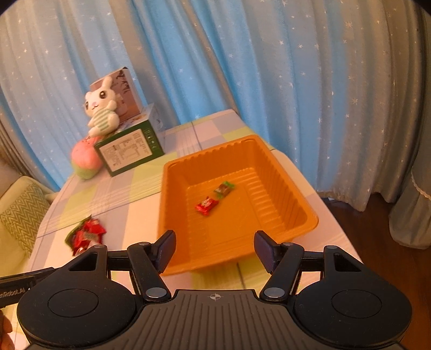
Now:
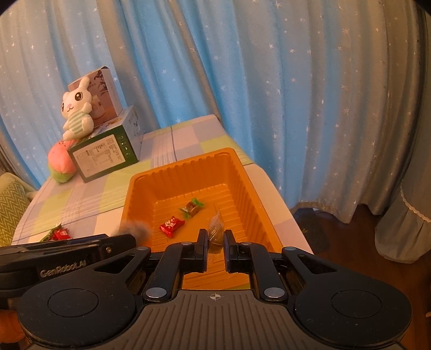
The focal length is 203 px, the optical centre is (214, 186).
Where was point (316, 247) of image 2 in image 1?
hidden
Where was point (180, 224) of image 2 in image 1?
[214, 204]
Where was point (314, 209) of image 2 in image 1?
[330, 199]
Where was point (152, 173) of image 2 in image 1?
[184, 160]
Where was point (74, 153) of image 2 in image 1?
[101, 149]
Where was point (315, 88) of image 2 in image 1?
[324, 80]
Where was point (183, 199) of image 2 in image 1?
[214, 183]
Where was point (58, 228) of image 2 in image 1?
[88, 219]
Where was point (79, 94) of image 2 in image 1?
[103, 93]
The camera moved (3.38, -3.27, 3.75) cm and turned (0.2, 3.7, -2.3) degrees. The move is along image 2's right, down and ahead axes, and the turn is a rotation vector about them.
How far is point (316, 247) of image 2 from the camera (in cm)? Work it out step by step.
Same point in image 1: hidden, so can't triangulate
Depth ≈ 103.9 cm
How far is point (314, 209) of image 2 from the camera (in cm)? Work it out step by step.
Same point in image 1: (330, 199)
Lens distortion: too large to triangulate
Depth ≈ 123.0 cm
